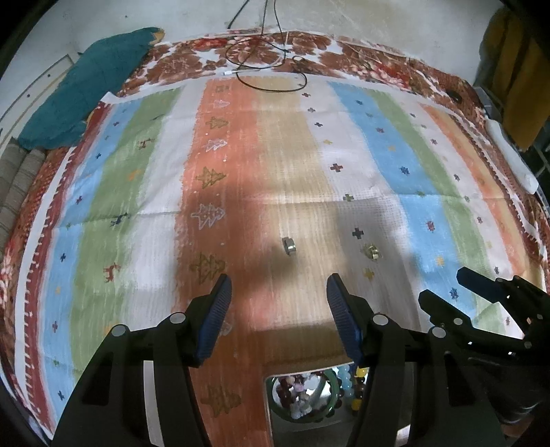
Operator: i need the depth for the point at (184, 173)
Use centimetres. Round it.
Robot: 29 centimetres
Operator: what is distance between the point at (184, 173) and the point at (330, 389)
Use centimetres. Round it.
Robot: 34 centimetres
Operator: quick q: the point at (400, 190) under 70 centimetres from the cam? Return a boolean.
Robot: True
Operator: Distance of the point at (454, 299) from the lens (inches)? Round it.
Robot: 9 inches
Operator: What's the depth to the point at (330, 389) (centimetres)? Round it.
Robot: 17 centimetres
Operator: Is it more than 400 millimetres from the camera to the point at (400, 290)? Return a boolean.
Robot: False
